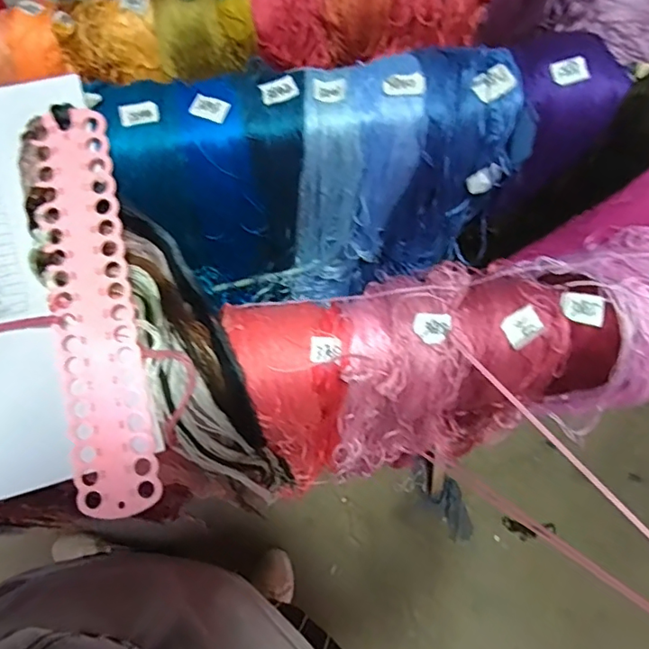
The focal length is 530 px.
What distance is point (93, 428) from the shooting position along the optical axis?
37.2 centimetres

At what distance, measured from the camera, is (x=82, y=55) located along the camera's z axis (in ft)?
1.785

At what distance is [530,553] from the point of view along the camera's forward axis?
1.279 meters

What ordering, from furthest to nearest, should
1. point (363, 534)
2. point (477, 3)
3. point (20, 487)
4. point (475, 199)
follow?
point (363, 534), point (477, 3), point (475, 199), point (20, 487)

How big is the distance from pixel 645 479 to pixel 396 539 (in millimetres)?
760

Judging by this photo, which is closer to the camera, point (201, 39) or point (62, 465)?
point (62, 465)

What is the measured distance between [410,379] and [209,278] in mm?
279

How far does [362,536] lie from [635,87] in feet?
3.715

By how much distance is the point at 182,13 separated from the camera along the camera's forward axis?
0.541 meters

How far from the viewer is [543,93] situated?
425 mm

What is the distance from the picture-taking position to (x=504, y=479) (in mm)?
1410

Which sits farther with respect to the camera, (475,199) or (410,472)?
(410,472)

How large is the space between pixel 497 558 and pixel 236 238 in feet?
3.682

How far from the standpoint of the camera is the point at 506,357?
1.249ft

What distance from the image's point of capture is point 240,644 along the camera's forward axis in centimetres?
36.3

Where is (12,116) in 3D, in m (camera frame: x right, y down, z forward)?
(-0.227, -0.151, 0.388)

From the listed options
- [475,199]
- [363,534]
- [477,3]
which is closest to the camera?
[475,199]

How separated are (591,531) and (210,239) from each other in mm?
1237

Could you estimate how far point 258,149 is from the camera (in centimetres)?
42.5

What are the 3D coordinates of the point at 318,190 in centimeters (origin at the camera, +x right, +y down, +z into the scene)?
(-0.5, -11.9, 47.4)

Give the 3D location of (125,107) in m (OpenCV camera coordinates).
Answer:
(-0.150, -0.164, 0.403)

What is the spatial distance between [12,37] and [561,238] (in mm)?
566
